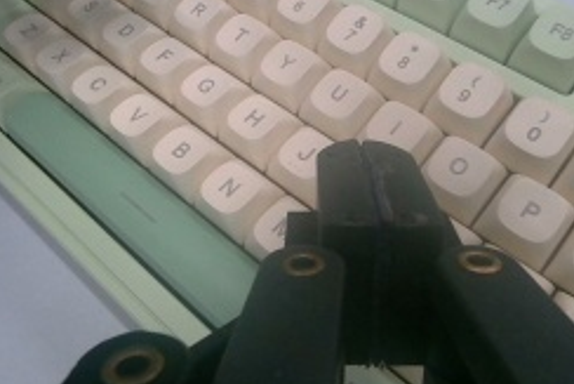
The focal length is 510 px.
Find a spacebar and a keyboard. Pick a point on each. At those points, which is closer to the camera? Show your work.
Spacebar: pixel (205, 267), depth ≈ 12.2 cm
Keyboard: pixel (147, 88), depth ≈ 15.4 cm
Comparison: 12.2 < 15.4
Closer: spacebar
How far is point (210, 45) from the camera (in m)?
0.154
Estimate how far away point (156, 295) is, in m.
0.124
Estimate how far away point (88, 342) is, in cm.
14.3
